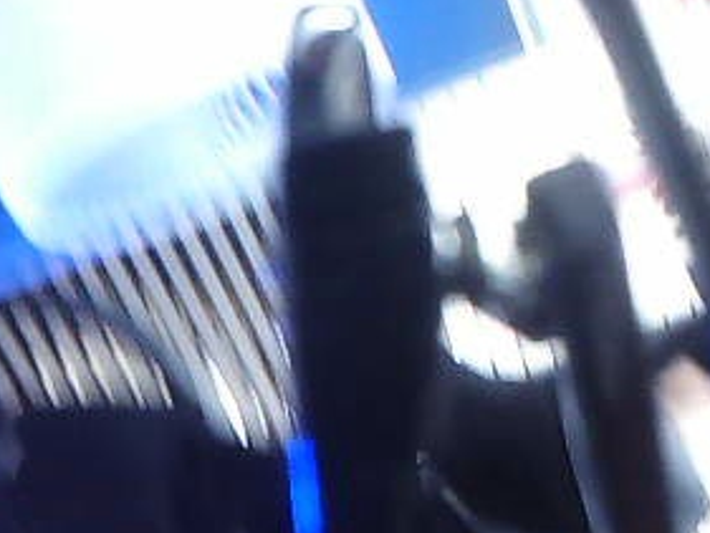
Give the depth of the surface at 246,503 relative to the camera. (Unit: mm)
1195mm

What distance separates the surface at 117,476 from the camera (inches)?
47.5in

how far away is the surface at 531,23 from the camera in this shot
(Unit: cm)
76.4cm

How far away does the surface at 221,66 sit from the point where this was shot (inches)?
19.8in

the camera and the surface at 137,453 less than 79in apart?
yes

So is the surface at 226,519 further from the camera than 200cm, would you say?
no

